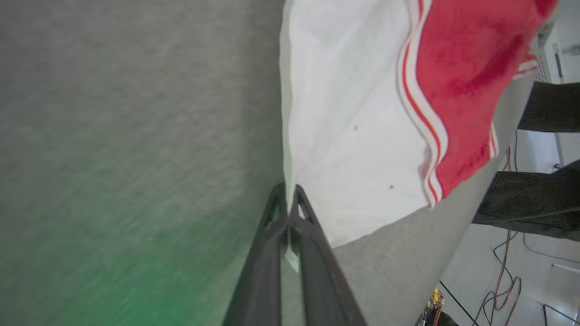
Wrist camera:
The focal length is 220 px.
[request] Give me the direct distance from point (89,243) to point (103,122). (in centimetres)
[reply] Roughly 4.2 centimetres
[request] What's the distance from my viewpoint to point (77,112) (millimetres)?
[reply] Roughly 73 millimetres
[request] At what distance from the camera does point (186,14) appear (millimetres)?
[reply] Roughly 87 millimetres
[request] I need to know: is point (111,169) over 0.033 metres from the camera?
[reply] Yes
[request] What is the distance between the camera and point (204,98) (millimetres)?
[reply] Roughly 91 millimetres
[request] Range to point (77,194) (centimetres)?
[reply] Roughly 7.3 centimetres
